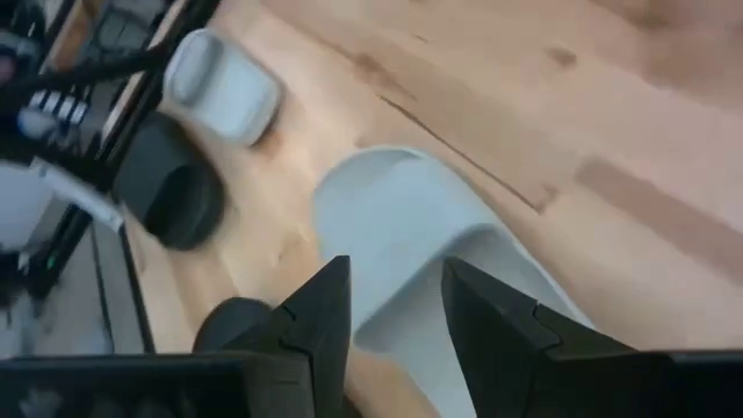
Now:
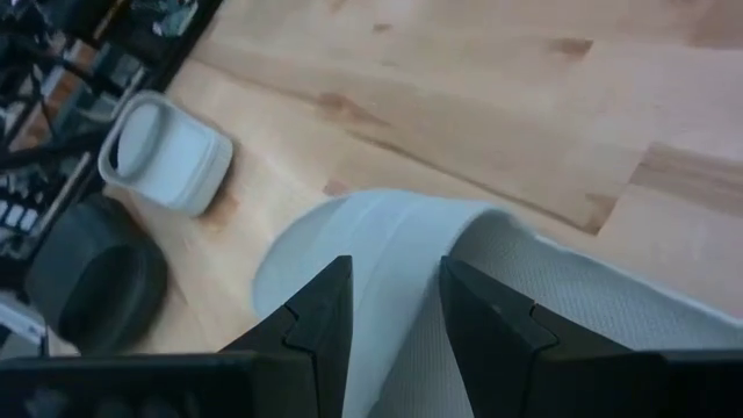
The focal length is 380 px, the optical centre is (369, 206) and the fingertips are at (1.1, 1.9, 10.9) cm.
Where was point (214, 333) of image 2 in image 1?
[266, 246]
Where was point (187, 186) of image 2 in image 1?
[241, 121]
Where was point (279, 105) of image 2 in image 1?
[321, 55]
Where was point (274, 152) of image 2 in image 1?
[316, 101]
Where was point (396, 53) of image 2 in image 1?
[428, 30]
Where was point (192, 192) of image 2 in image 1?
[245, 127]
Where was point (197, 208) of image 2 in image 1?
[250, 140]
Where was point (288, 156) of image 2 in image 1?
[327, 106]
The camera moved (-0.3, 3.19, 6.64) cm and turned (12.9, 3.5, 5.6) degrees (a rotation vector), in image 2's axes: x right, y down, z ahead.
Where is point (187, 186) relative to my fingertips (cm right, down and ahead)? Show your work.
Same point in image 1: (241, 121)
Lens distortion: small
Corrected for the turn = (241, 121) rotated by (-12.9, -3.5, -5.6) degrees = (214, 221)
Disparity in y = 221 − 186 = 35 px
Pixels from centre = 221 − 206 = 15 px
Depth = (focal length × move down − pixels from centre × move ahead) ÷ disparity = (380 × 3.19 − 15 × 6.64) ÷ 35 = (1212.2 − 99.6) ÷ 35 = 1112.6 ÷ 35 = 31.8 cm
Right of the camera = (x − centre x) × depth ÷ focal length = (187 − 369) × 31.8 ÷ 380 = -15.2 cm
Down from the camera = (y − centre y) × depth ÷ focal length = (186 − 206) × 31.8 ÷ 380 = -1.7 cm
From the fingertips = (right, down, depth) − fingertips = (-15.2, -1.7, 31.8) − (1.1, 1.9, 10.9) = (-16.3, -3.6, 20.9) cm
Between the fingers? no
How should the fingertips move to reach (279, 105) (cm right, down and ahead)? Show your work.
Same point in image 1: (321, 55)
Lens distortion: small
Corrected for the turn = (321, 55) rotated by (-12.9, -3.5, -5.6) degrees = (291, 152)
Disparity in y = 152 − 105 = 47 px
Pixels from centre = 152 − 206 = -54 px
Depth = (focal length × move down − pixels from centre × move ahead) ÷ disparity = (380 × 3.19 − (-54) × 6.64) ÷ 47 = (1212.2 − (-358.56)) ÷ 47 = 1570.76 ÷ 47 = 33.4 cm
Right of the camera ≈ -8.0 cm
Down from the camera ≈ -9.0 cm
From the fingertips = (right, down, depth) − fingertips = (-8.0, -9.0, 33.4) − (1.1, 1.9, 10.9) = (-9.1, -10.9, 22.5) cm
Between the fingers? no
